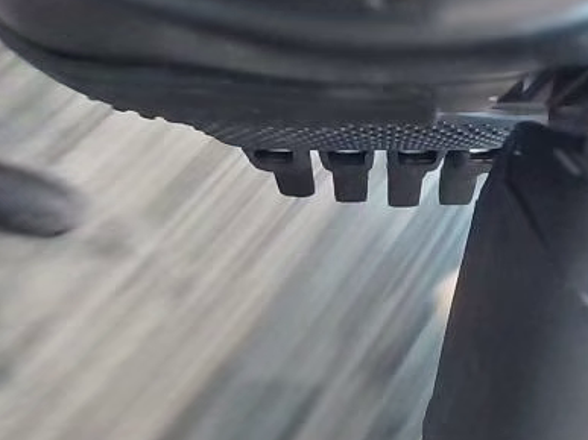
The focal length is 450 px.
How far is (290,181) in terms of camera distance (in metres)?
0.13

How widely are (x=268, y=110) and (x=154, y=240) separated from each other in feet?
1.92

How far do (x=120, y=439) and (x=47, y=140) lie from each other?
367 millimetres

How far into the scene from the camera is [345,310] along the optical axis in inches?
28.68

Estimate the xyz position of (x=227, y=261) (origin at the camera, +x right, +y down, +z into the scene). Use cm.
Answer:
(-9.0, 5.9, 65.9)

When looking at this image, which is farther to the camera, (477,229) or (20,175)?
(20,175)

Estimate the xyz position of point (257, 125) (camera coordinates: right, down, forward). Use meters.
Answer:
(-0.005, -0.015, 0.074)

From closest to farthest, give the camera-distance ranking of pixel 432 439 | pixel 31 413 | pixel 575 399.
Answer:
pixel 575 399, pixel 432 439, pixel 31 413

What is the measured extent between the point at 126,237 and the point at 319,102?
23.18 inches

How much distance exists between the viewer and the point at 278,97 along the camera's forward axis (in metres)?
0.06

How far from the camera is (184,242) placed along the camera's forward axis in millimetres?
638

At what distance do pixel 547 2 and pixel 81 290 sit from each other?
2.047 ft

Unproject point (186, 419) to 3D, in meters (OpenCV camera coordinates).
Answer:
(-0.138, 0.263, 0.629)

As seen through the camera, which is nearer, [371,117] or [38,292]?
[371,117]

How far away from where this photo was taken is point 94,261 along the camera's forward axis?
598 millimetres

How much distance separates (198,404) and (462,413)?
0.64 metres

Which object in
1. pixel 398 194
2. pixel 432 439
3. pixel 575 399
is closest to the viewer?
pixel 575 399

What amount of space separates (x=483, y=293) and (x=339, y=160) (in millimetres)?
64

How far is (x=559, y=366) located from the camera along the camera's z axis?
1.80 inches

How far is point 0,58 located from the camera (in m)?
0.57

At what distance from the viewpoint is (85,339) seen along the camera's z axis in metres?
0.59

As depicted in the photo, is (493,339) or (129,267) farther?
(129,267)

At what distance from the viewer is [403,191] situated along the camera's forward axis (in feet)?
0.42
